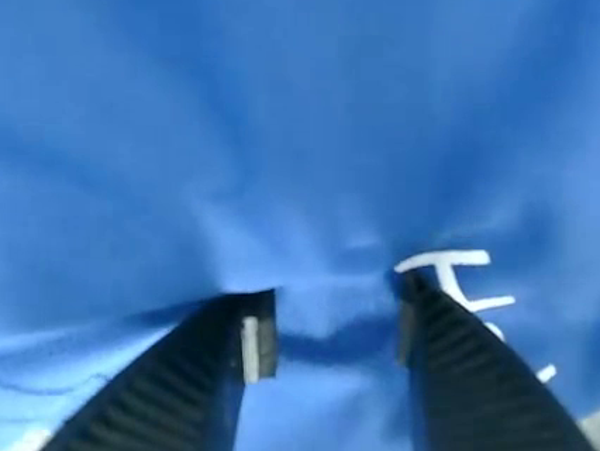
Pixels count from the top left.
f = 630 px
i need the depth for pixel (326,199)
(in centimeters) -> 11.1 cm
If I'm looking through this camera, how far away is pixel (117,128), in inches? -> 3.8 in
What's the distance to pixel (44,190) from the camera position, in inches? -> 4.0 in
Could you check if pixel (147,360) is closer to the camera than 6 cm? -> no
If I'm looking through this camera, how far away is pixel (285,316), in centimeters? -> 12.4 cm
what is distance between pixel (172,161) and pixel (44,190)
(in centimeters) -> 2.0 cm
